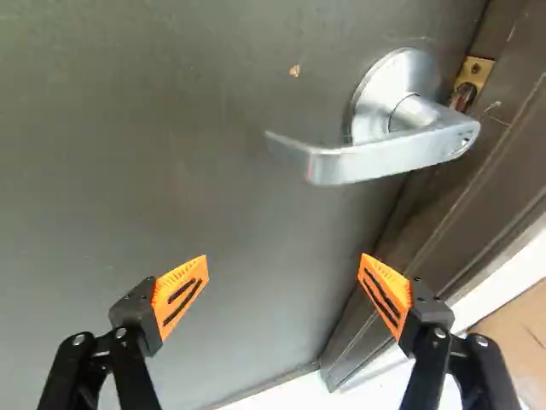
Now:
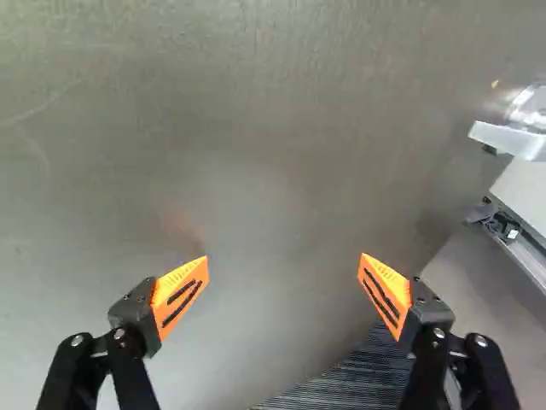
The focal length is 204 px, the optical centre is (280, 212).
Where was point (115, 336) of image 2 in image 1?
on the gripper
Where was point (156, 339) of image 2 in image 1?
on the gripper
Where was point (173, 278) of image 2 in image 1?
on the gripper
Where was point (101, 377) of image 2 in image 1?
on the gripper
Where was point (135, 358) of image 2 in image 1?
on the gripper
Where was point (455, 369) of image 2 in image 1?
on the gripper
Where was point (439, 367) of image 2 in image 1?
on the gripper
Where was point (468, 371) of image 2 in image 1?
on the gripper
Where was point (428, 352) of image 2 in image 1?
on the gripper
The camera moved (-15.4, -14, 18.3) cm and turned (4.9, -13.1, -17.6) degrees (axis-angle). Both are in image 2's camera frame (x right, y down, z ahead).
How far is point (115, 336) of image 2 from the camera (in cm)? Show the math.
Match in image 1: it moves with the camera, so can't triangulate
Depth by eye ≈ 9.8 cm
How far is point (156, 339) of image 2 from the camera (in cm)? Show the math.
Match in image 1: it moves with the camera, so can't triangulate
Depth by eye ≈ 11.7 cm
